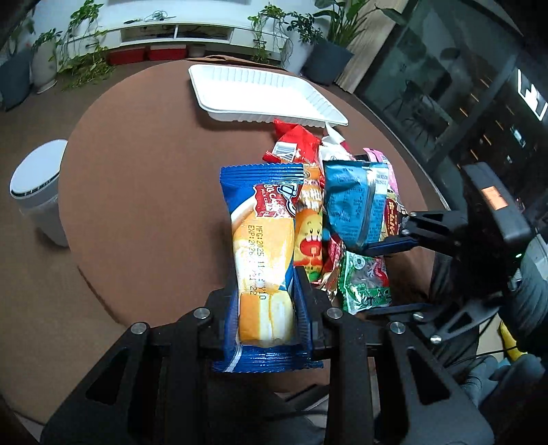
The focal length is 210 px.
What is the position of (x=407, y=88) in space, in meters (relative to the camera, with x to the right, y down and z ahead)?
(1.933, -1.858, 2.073)

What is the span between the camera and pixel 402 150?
2283 millimetres

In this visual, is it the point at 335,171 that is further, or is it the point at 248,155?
the point at 248,155

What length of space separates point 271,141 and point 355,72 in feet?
9.709

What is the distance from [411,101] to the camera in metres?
2.118

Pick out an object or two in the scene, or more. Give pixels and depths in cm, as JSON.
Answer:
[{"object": "round brown table", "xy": [144, 191], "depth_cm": 20.1}, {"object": "white tray", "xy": [260, 92], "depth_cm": 41.7}, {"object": "blue cake packet", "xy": [263, 246], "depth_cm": 11.6}]

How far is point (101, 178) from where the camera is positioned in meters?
0.188

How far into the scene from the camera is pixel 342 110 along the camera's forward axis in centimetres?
52.9

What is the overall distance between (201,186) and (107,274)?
0.458 feet

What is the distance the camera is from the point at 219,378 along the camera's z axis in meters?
0.134

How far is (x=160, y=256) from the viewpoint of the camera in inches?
6.83

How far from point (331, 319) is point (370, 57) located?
323.6 centimetres

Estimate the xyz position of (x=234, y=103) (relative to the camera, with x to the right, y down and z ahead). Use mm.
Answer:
(-68, -220, 352)

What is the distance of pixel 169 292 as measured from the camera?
0.160m

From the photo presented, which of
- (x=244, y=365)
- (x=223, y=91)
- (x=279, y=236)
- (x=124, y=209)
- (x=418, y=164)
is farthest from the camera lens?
(x=418, y=164)

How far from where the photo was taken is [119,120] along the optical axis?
244mm

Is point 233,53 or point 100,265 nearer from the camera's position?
point 100,265

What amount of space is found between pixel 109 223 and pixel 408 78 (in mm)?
3411
